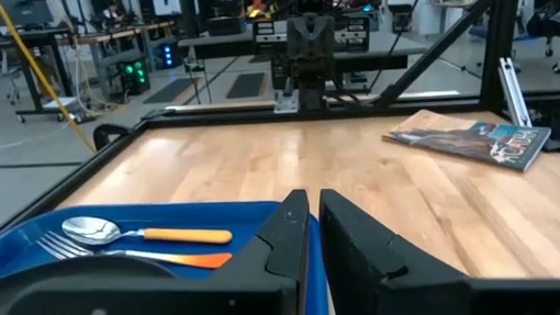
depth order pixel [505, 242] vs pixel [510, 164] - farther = pixel [510, 164]
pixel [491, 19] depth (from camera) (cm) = 68
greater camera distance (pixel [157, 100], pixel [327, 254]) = pixel [157, 100]
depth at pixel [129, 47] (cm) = 593
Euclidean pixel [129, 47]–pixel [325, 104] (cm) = 606
